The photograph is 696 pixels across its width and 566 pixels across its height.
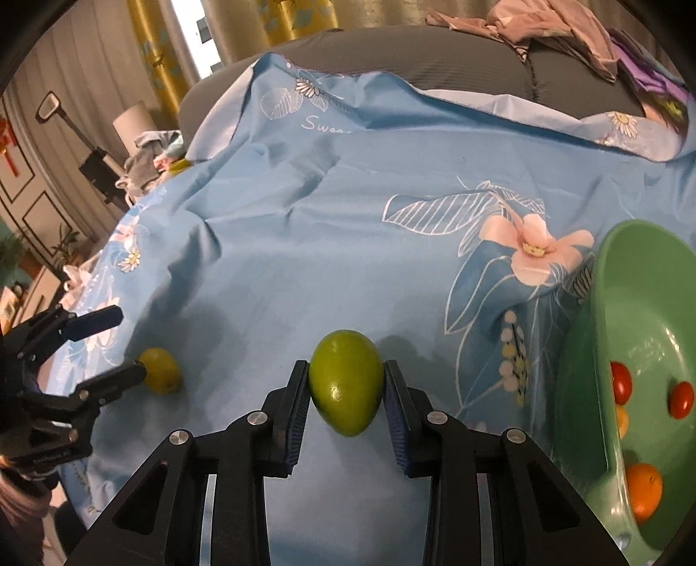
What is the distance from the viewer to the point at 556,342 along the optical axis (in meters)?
0.132

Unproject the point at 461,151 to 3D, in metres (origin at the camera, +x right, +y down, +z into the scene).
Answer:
(0.149, -0.190, 0.287)

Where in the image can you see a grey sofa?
[435,56]

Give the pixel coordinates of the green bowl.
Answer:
(583, 348)

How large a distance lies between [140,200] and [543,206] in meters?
0.686

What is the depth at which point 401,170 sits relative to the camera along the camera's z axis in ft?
0.900

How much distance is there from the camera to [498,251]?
0.153 meters

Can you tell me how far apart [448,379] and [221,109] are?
0.586 meters

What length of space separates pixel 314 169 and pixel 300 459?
0.938 feet

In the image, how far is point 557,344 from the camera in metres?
0.131

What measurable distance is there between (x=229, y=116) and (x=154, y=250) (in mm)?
351

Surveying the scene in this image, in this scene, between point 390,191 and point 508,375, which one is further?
point 390,191

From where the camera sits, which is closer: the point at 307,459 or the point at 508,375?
the point at 508,375

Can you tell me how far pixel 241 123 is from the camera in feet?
1.392

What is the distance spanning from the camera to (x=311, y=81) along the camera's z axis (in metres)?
0.326

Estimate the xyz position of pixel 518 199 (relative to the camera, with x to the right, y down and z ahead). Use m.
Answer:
(0.163, -0.094, 0.203)

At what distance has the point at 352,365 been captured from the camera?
0.330 feet

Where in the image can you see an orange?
(643,489)

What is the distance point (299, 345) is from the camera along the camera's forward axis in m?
0.181

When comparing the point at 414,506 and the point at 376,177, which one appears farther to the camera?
the point at 376,177
